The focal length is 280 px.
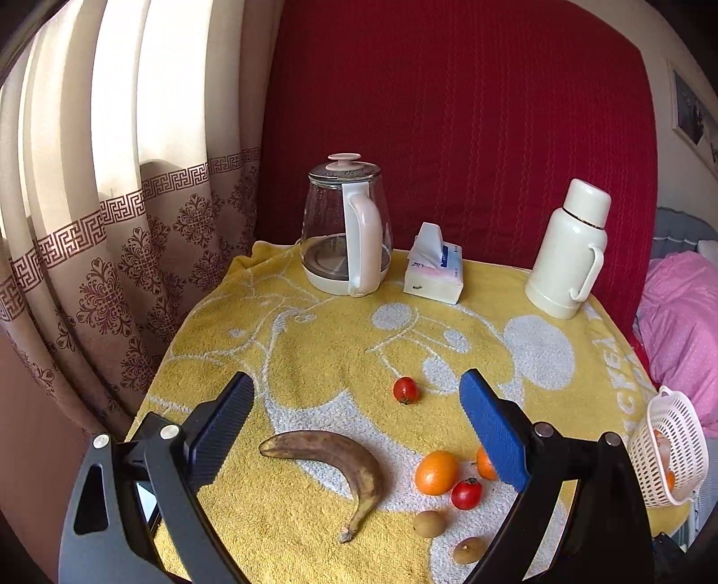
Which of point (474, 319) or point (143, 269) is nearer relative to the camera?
point (474, 319)

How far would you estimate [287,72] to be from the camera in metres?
0.776

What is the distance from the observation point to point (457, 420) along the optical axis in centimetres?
26.5

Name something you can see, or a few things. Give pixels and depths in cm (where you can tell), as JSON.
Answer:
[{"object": "tissue box", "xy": [434, 270], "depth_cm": 41.8}, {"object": "glass kettle", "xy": [346, 238]}, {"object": "white thermos", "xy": [568, 252], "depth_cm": 35.9}, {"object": "brown banana", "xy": [341, 463], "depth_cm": 20.9}, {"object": "pink bed", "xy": [682, 315]}]

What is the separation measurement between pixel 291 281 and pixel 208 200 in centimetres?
38.3

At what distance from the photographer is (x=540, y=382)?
0.984ft

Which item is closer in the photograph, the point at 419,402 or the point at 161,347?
the point at 419,402

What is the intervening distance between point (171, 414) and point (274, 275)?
0.288 meters

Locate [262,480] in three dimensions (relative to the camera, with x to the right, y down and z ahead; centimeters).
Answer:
(-8.6, 16.9, 20.2)

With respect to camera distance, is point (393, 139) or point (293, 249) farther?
point (393, 139)

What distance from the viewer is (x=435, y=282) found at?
1.375 ft

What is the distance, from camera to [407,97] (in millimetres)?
756

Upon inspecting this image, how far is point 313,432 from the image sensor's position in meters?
0.229

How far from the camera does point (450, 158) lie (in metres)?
0.815

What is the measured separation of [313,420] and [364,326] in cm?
15.1

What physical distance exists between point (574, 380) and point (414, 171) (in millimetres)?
797

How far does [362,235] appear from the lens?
32.4cm

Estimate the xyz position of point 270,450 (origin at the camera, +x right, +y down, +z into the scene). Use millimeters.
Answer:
(-78, 140, 216)
